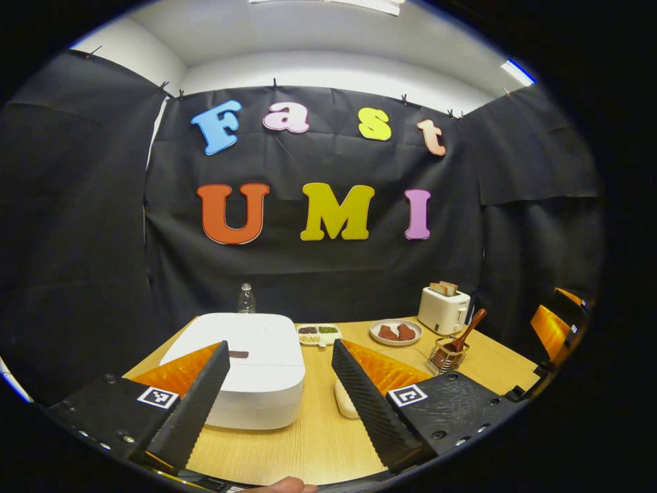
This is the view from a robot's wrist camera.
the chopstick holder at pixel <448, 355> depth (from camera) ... 440 millimeters
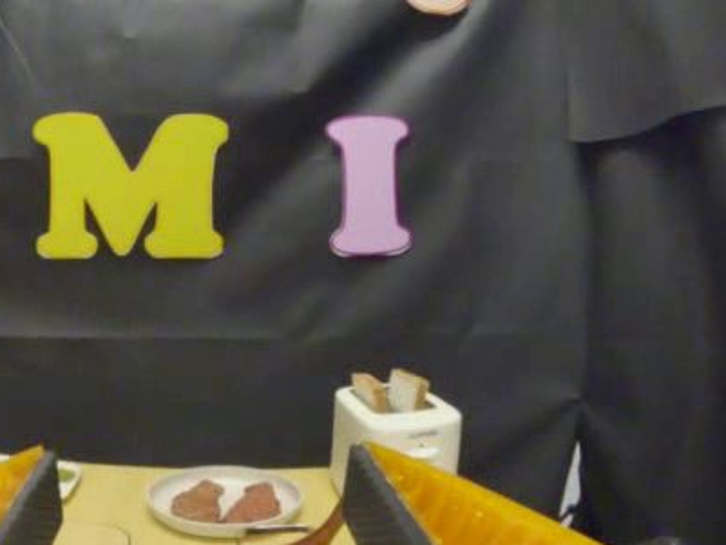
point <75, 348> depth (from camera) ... 982 millimeters
